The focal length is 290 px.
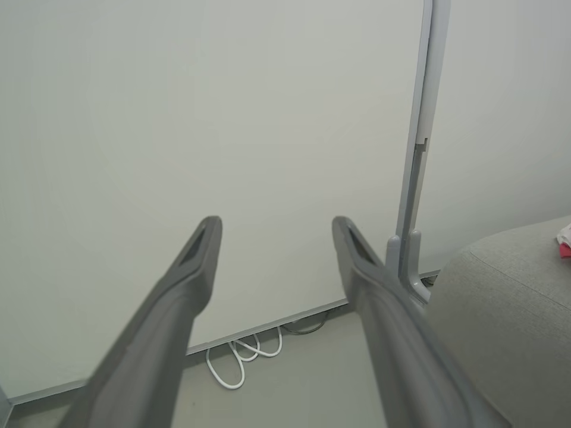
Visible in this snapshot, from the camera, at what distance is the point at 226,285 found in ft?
2.137

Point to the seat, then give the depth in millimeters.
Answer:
(524,332), 426 millimeters

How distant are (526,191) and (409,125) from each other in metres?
0.607

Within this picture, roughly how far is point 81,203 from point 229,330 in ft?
1.391

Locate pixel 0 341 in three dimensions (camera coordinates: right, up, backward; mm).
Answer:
(-524, -236, -510)

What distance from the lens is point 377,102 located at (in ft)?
2.088

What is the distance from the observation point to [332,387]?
2.169 ft

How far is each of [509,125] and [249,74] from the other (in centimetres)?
77.9

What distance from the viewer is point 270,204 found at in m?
0.623

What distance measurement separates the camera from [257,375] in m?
0.693

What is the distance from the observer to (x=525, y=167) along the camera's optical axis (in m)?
0.922

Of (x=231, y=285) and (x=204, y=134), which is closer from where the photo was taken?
(x=204, y=134)

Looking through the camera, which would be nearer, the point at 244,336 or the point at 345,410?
the point at 345,410

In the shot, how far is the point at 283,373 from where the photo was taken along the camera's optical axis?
2.289ft

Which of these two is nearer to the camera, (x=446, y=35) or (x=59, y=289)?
(x=59, y=289)

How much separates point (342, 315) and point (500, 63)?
81.1cm

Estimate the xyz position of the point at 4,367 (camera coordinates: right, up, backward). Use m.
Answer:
(-0.536, -0.293, -0.528)

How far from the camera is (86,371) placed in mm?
590
